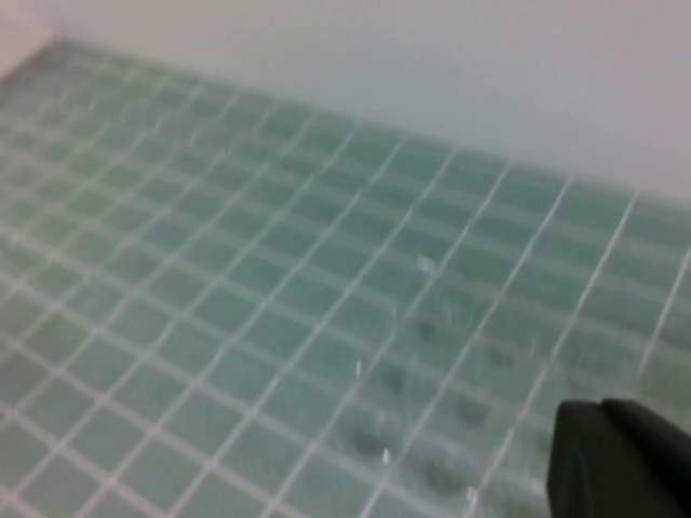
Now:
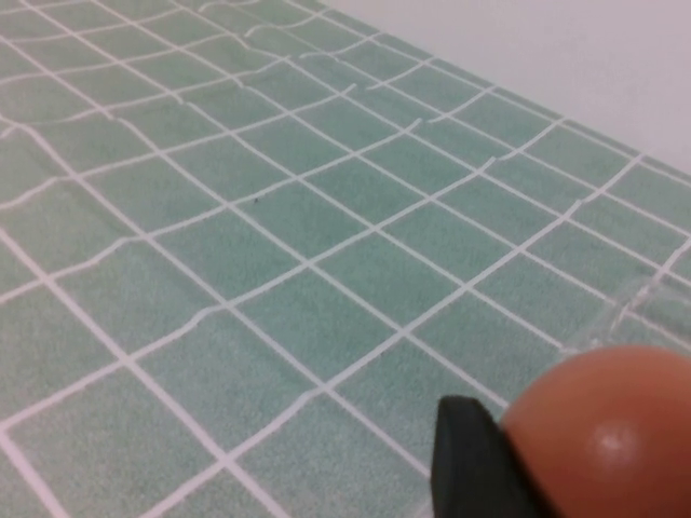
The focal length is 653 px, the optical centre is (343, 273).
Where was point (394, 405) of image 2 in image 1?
[319, 364]
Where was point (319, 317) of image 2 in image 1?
[276, 330]
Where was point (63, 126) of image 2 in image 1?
[113, 255]
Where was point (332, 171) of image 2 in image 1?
[266, 227]
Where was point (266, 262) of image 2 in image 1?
[243, 306]
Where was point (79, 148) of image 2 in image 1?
[127, 268]
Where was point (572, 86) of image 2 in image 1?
[405, 98]
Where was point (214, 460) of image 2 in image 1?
[244, 416]
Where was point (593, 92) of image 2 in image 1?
[418, 100]
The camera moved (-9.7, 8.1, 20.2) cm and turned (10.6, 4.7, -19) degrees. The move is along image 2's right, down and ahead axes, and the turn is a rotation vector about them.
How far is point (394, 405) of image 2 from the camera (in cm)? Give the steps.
Same point in image 1: (319, 364)
Lens distortion: small
Without the rotation = (319, 364) rotated by (-10.6, -4.7, 19) degrees = (213, 468)
Shift in x = 213 − 394 = -181 px
Pixels from centre = 213 − 343 = -130 px
Depth = (focal length × move right − pixels from centre × move ahead) ÷ shift = (653 × (-9.7) − (-130) × 20.2) ÷ (-181) = (-6334.1 − (-2626)) ÷ (-181) = -3708.1 ÷ (-181) = 20.5 cm
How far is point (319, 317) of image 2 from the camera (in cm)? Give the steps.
Same point in image 1: (276, 330)
Lens distortion: small
Without the rotation = (276, 330) rotated by (-10.6, -4.7, 19) degrees = (183, 419)
Shift in x = 183 − 319 = -136 px
Pixels from centre = 183 − 343 = -160 px
Depth = (focal length × move right − pixels from centre × move ahead) ÷ shift = (653 × (-9.7) − (-160) × 20.2) ÷ (-136) = (-6334.1 − (-3232)) ÷ (-136) = -3102.1 ÷ (-136) = 22.8 cm
